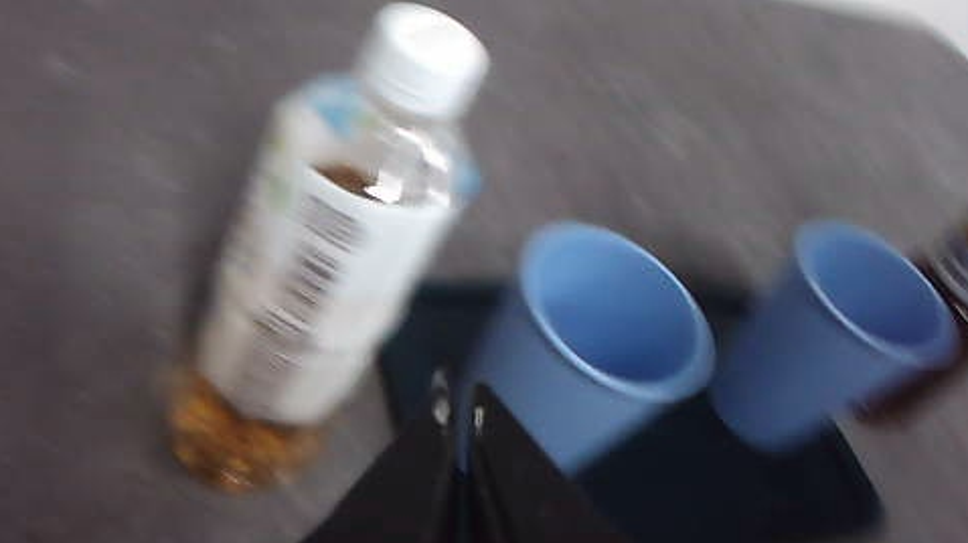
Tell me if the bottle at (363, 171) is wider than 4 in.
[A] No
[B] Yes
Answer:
A
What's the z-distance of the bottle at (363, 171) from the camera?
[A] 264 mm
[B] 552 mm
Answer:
A
